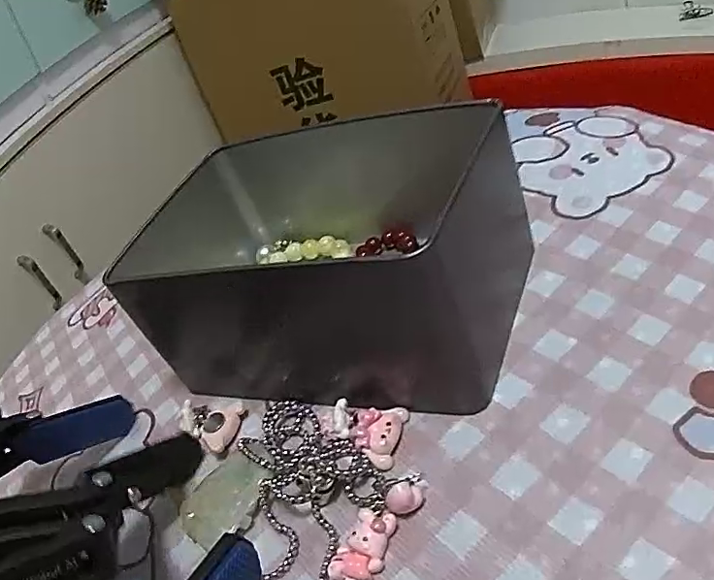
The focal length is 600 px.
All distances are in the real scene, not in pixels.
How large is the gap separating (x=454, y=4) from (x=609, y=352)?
4.156 ft

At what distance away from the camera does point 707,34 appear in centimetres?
111.4

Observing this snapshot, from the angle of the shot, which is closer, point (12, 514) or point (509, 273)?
point (12, 514)

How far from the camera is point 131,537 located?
0.692ft

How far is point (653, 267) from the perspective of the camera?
0.687 feet

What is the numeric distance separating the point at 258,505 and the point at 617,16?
155.6 centimetres

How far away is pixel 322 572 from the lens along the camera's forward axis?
0.549 ft

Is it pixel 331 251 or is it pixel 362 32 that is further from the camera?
pixel 362 32

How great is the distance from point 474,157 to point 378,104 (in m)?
0.936

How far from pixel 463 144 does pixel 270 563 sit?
0.551ft

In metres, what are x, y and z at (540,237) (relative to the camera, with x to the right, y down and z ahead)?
(0.077, -0.024, 0.247)

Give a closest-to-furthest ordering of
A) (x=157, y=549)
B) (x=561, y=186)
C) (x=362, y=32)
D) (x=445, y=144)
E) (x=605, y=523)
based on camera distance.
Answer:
(x=605, y=523), (x=157, y=549), (x=445, y=144), (x=561, y=186), (x=362, y=32)

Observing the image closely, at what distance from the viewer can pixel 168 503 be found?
8.48 inches

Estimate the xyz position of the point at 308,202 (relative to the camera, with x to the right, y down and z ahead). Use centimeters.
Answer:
(-2.4, -4.1, 28.3)

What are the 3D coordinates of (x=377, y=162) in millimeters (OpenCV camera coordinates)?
(7, -54, 252)

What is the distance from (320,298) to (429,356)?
0.122 feet

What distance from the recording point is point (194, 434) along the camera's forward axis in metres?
0.237

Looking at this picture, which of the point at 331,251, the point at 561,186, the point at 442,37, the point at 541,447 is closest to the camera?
the point at 541,447

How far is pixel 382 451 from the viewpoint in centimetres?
19.1

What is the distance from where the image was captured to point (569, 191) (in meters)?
0.262

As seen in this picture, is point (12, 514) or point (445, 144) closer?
point (12, 514)

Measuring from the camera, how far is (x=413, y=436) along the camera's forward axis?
0.641 ft

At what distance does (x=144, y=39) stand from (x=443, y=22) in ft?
1.936
